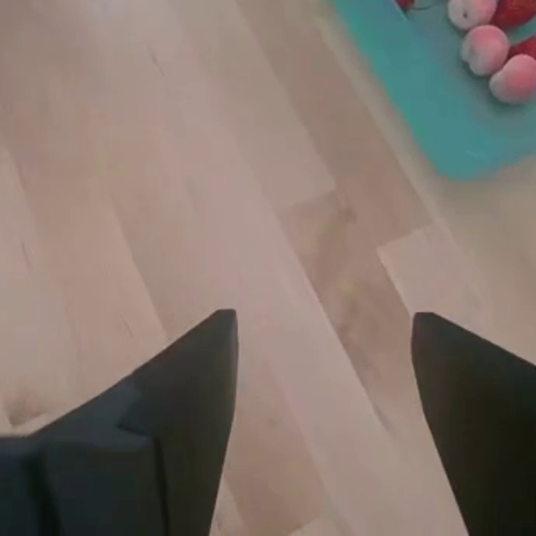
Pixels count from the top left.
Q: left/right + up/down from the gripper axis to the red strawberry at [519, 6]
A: 165mm right, 98mm up.
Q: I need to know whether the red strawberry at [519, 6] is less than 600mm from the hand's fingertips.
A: Yes.
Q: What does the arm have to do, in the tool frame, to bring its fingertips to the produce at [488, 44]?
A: 133mm right, 71mm up, 292mm forward.
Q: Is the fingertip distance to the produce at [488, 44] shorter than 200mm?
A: No.
